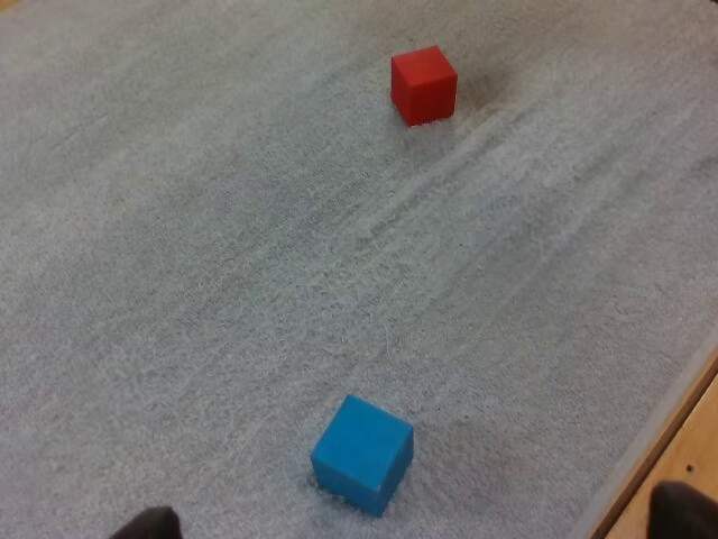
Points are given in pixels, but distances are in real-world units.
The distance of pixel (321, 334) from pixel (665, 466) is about 0.16 m.
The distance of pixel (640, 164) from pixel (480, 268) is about 0.12 m.
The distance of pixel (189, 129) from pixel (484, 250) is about 0.20 m.
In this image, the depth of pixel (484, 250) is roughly 0.37 m.
